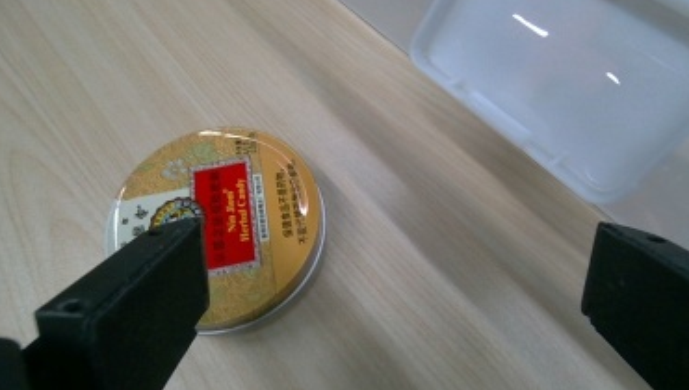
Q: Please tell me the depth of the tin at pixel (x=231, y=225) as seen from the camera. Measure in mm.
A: The distance from the camera to the tin at pixel (x=231, y=225) is 129 mm.
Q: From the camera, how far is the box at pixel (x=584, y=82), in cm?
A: The box at pixel (x=584, y=82) is at a depth of 9.9 cm.
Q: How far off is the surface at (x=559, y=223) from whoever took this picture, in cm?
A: From where the picture was taken, the surface at (x=559, y=223) is about 14.8 cm away.
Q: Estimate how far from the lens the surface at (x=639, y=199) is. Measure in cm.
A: The surface at (x=639, y=199) has a depth from the camera of 15.1 cm.
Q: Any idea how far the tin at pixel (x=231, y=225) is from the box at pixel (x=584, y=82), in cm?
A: The direct distance between the tin at pixel (x=231, y=225) and the box at pixel (x=584, y=82) works out to 10.7 cm.
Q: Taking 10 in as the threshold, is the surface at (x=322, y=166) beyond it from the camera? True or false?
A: False
